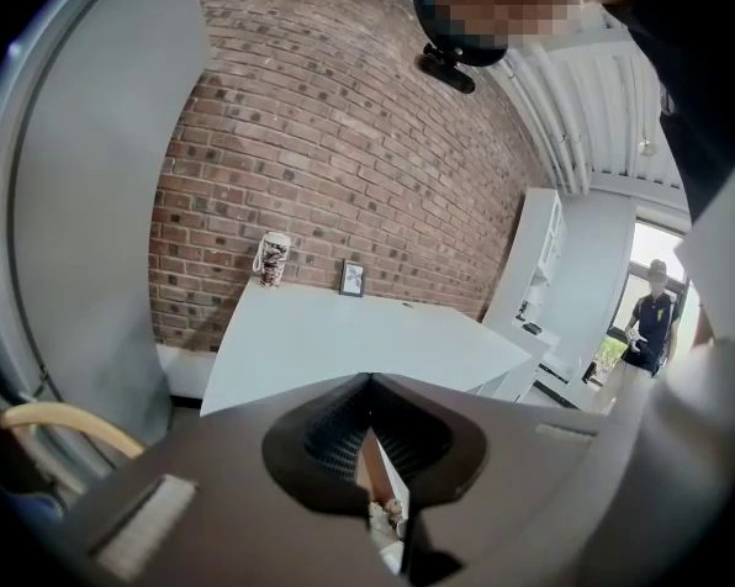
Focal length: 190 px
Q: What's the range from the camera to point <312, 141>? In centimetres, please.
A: about 53 cm
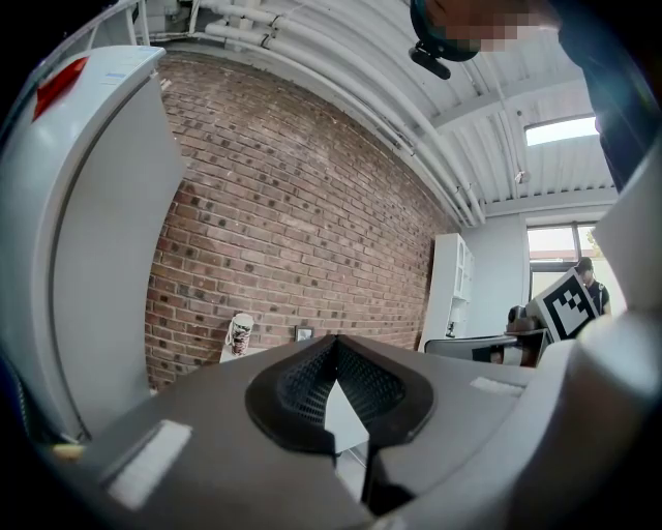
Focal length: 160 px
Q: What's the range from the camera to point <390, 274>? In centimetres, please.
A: about 120 cm
